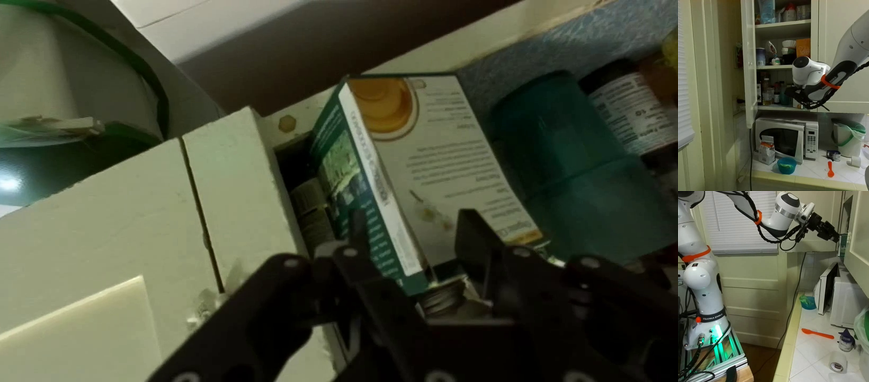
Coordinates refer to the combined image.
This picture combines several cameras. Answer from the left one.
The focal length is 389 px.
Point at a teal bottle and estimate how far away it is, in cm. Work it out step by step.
Pixel: (578, 165)
Edges: (527, 83), (629, 262)
Apparent size = sqrt((629 - 527)^2 + (262 - 83)^2) = 206 px
Physical size ≈ 14.2 cm
Distance = focal length * physical size / apparent size = 389 * 14.2 / 206 = 26.8 cm
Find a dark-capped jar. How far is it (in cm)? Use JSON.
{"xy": [630, 106], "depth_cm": 31.0}
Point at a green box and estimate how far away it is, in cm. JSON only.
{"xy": [445, 143], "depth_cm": 20.2}
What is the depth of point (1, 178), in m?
0.384
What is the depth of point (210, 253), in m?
0.216
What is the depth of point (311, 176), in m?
0.255
